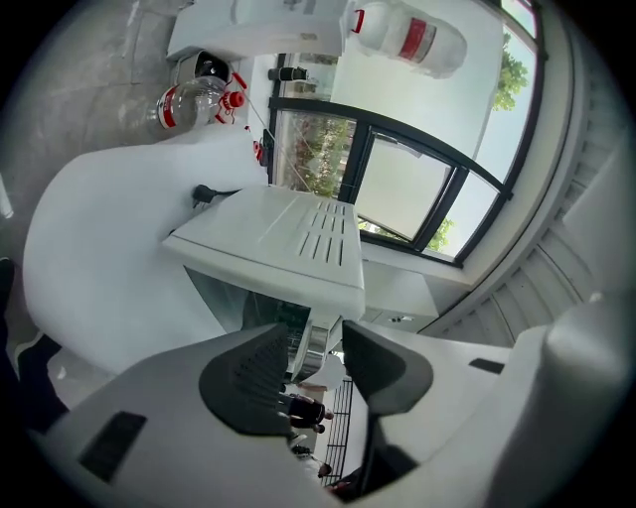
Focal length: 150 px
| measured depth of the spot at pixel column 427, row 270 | 1.20 m |
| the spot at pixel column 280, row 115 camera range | 0.89 m |
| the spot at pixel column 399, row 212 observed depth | 1.29 m |
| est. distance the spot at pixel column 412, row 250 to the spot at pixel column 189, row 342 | 1.65 m |
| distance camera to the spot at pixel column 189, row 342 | 0.24 m |
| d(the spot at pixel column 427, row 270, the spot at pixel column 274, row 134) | 1.74 m |
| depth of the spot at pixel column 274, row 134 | 0.96 m |
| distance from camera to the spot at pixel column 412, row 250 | 1.33 m |
